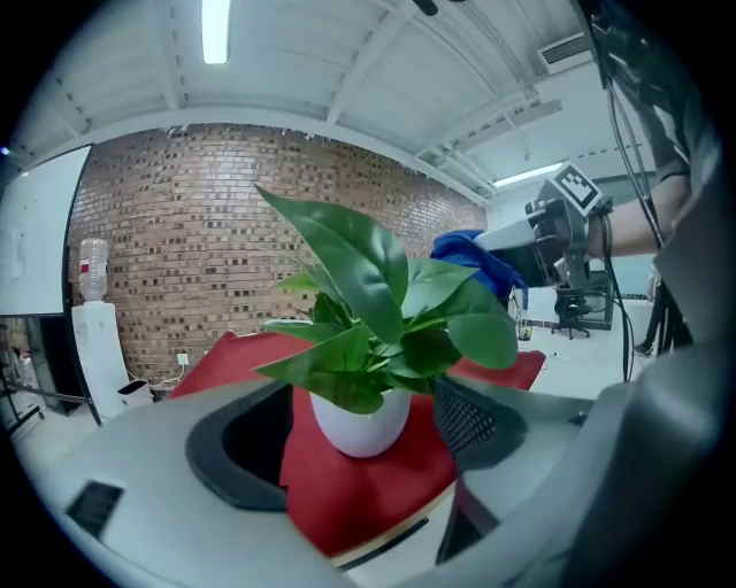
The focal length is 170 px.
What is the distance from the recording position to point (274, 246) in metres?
1.439

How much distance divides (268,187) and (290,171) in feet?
0.957

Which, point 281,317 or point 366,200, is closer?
point 281,317

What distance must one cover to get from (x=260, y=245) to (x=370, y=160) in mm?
1732

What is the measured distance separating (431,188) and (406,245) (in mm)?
1255

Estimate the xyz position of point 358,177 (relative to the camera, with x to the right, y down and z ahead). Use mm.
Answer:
(-141, -1354, 1881)

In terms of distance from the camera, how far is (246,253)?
1.318 m

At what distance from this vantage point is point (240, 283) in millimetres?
1299

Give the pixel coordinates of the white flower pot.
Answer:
(359,419)

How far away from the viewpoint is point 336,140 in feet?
5.651

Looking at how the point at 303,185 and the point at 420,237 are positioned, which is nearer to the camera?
the point at 303,185

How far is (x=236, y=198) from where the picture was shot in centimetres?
124.2

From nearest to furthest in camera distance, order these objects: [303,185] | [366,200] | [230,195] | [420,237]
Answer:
[230,195], [303,185], [366,200], [420,237]

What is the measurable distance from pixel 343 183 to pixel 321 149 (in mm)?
481

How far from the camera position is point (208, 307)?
1.156m

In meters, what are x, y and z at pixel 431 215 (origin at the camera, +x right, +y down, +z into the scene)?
(0.976, -1.194, 2.570)

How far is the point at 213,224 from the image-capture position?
3.791ft

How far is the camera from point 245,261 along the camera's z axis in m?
1.314
